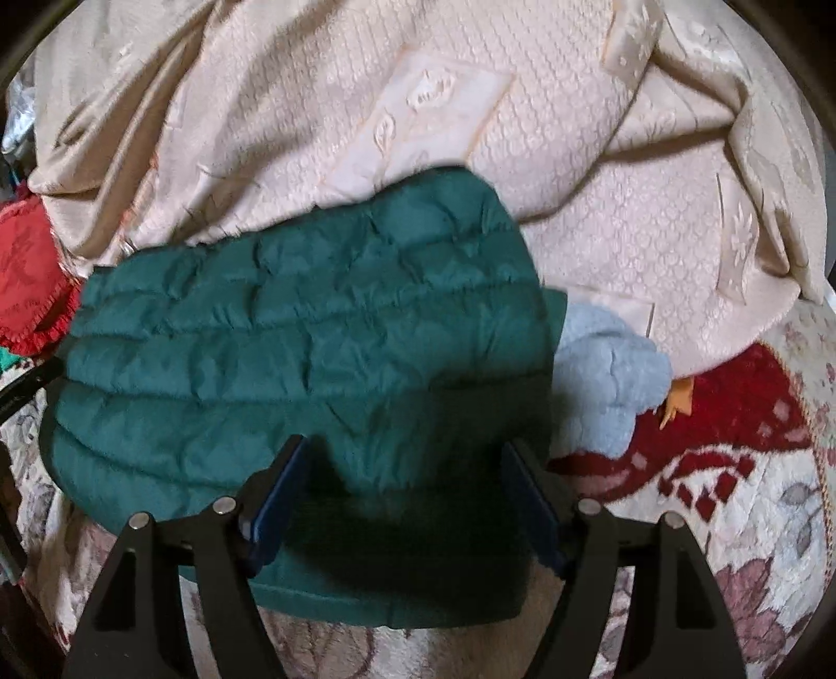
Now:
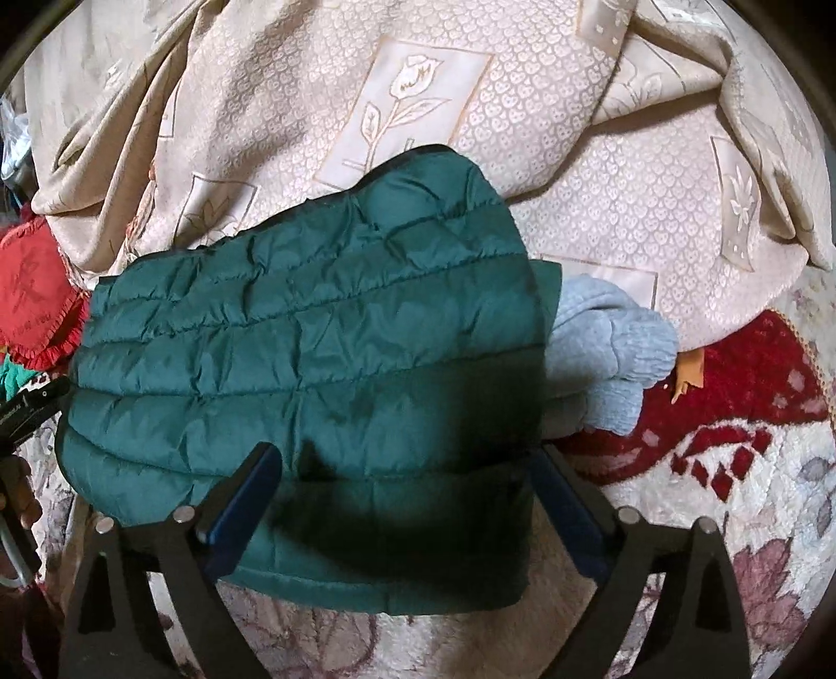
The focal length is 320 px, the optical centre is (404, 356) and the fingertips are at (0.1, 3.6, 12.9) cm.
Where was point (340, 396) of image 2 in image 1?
[353, 412]
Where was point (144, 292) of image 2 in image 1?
[141, 286]
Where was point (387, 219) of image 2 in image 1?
[402, 234]
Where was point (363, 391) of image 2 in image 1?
[378, 409]
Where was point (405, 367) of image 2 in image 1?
[420, 387]
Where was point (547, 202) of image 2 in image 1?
[554, 227]
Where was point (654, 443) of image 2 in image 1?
[643, 466]
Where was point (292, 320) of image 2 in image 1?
[302, 331]
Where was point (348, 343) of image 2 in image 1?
[361, 359]
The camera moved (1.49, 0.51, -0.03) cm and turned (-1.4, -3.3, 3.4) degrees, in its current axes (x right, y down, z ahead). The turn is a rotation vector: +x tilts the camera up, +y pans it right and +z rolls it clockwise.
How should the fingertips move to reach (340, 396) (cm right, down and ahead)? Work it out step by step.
Same point in image 1: (353, 412)
Lens distortion: small
With the camera's turn undone = (353, 412) rotated by (1.4, 3.3, -3.4) degrees = (375, 406)
Parallax in x = 375 - 340 = 35 px
Pixels from centre = 375 - 404 = -29 px
Depth = (focal length * move right - pixels from centre * move ahead) / parallax = (320 * 1.49 - (-29) * (-0.03)) / 35 = (476.8 - 0.87) / 35 = 475.93 / 35 = 13.6 cm
Right of the camera = (x - centre x) * depth / focal length = (340 - 404) * 13.6 / 320 = -2.7 cm
Down from the camera = (y - centre y) * depth / focal length = (396 - 356) * 13.6 / 320 = 1.7 cm
From the fingertips = (right, down, depth) - fingertips = (-2.7, 1.7, 13.6) - (0.1, 3.6, 12.9) = (-2.8, -1.9, 0.7) cm
Between the fingers? maybe
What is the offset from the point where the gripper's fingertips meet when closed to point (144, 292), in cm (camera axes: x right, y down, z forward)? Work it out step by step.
Same point in image 1: (141, 286)
Lens distortion: too large to triangulate
Depth by eye ~ 19.4 cm
Right of the camera ~ -21.2 cm
Down from the camera ~ -5.3 cm
From the fingertips = (right, down, depth) - fingertips = (-21.2, -5.3, 19.4) - (0.1, 3.6, 12.9) = (-21.3, -8.9, 6.5) cm
Between the fingers? no
